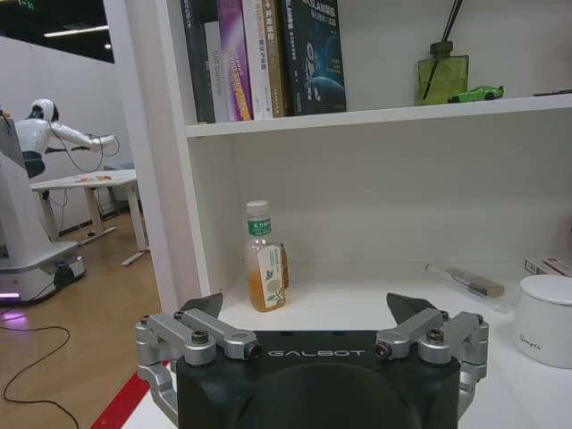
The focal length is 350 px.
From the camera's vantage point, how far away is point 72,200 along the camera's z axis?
4197mm

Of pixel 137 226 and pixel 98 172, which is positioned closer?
pixel 137 226

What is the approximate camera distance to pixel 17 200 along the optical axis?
91.07 inches

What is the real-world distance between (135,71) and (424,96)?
622 millimetres

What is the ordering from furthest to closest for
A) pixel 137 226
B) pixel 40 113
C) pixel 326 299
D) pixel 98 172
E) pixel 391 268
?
pixel 98 172, pixel 137 226, pixel 40 113, pixel 391 268, pixel 326 299

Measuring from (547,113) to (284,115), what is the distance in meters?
0.521

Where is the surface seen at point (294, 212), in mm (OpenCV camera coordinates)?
(15, -14, 811)

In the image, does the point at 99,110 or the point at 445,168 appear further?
the point at 99,110

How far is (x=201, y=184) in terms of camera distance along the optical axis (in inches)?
24.02

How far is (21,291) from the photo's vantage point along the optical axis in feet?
7.740

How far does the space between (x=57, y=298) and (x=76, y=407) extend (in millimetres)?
1291

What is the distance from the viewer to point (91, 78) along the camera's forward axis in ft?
15.253

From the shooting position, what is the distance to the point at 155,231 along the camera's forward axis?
0.859 metres

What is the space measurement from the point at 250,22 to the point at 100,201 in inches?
193.43

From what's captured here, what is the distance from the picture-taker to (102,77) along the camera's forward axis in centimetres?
483.2

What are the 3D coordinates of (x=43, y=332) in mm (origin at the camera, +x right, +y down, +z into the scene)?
(-1455, 677, 2059)

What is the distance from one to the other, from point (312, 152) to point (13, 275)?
2.513m

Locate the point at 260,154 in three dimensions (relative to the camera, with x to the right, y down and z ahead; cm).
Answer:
(-6.2, -14.4, 78.7)

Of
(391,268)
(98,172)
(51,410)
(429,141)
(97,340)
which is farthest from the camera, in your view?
(98,172)

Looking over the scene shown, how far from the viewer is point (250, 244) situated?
21.46 inches

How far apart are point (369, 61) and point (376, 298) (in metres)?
0.467

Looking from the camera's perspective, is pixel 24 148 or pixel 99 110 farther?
pixel 99 110

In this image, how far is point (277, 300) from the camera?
64.1 cm
